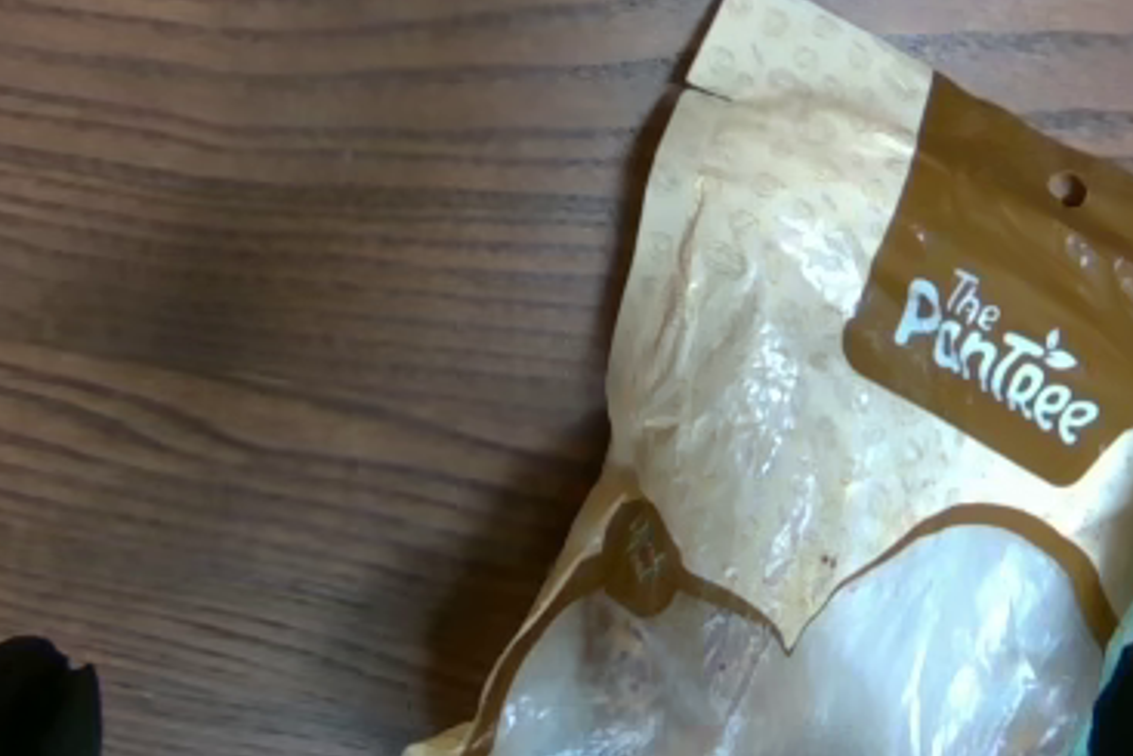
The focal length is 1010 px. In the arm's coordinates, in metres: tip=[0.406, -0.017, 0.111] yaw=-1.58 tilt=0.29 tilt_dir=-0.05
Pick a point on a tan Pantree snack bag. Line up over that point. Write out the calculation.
Tan Pantree snack bag: pixel (949, 331)
Spot straight below the gripper: (550, 414)
Error right in the image ~ 0.072 m
Error up in the image ~ 0.022 m
Image right, in the arm's axes = (cos(yaw), sin(yaw)) = (cos(-1.58), sin(-1.58)) = (-0.009, -1.000)
Image up, in the arm's axes = (-sin(yaw), cos(yaw)) = (1.000, -0.009)
Move = error right * image right + error up * image up = 0.072 * (-0.009, -1.000) + 0.022 * (1.000, -0.009) = (0.021, -0.072) m
New position = tip + move = (0.406, -0.017) + (0.021, -0.072) = (0.427, -0.089) m
Length of the move = sqrt(0.021**2 + (-0.072)**2) = 0.075 m
Already lined up (within 0.02 m)? 0.075 >= 0.02, so no
